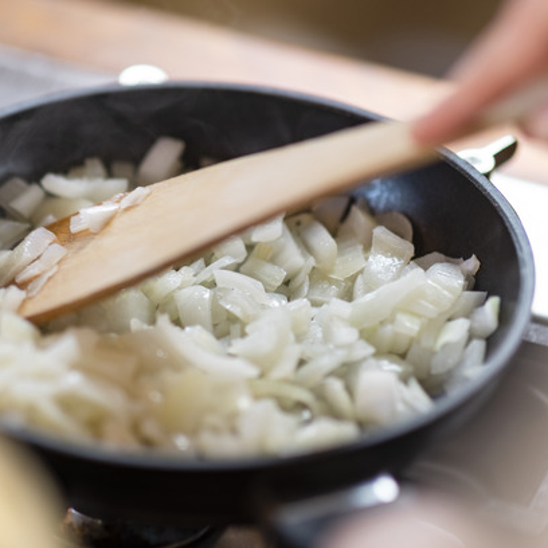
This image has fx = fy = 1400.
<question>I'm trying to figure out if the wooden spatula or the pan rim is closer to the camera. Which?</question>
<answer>pan rim</answer>
